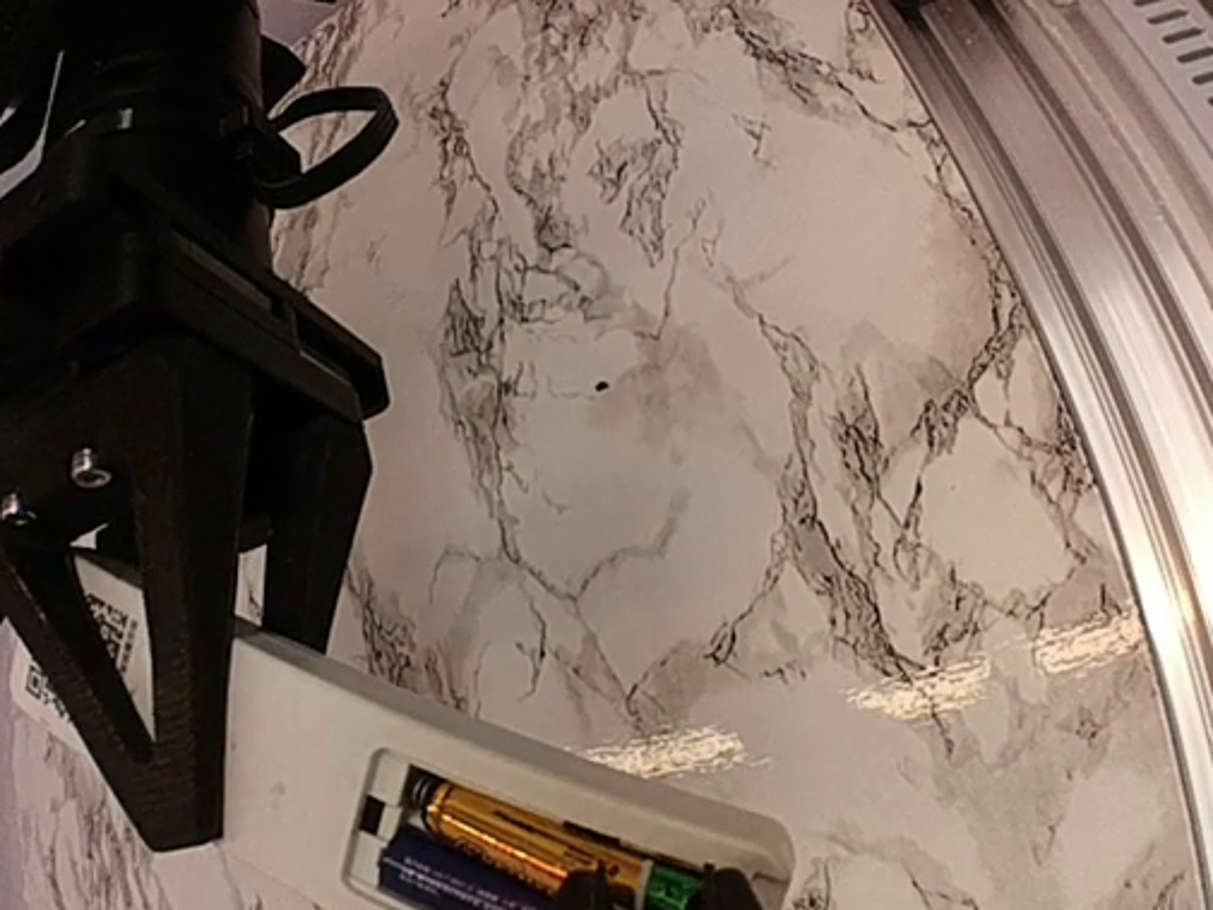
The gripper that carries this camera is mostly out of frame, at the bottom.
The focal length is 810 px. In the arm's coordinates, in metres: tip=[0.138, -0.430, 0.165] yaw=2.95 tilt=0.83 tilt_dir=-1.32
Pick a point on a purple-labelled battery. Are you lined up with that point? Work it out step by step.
Purple-labelled battery: at (431, 875)
Where the gripper would land if it went straight down: (668, 898)
Gap right in the image ≈ -0.034 m
Gap up in the image ≈ 0.001 m
Image right, in the arm's axes = (cos(yaw), sin(yaw)) = (cos(2.95), sin(2.95)) = (-0.982, 0.190)
Image up, in the arm's axes = (-sin(yaw), cos(yaw)) = (-0.190, -0.982)
Move = gap right × image right + gap up × image up = -0.034 × (-0.982, 0.190) + 0.001 × (-0.190, -0.982) = (0.033, -0.007) m
Goal = tip + move = (0.138, -0.430) + (0.033, -0.007) = (0.171, -0.437) m
Length of the move = √(0.033² + (-0.007)²) = 0.034 m
Lined up (within 0.02 m)? 0.034 ≥ 0.02, so no
